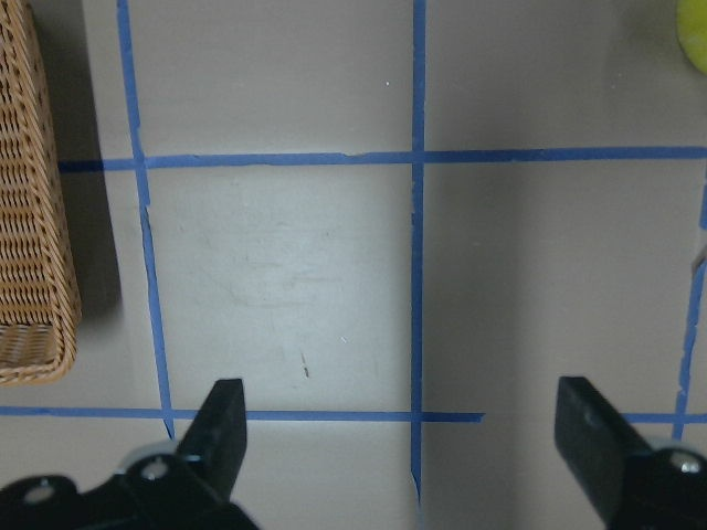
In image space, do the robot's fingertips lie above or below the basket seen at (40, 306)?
below

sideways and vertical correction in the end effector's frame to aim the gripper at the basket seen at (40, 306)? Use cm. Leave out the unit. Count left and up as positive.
(+30.7, -6.2)

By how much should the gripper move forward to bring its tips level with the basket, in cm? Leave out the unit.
29.0

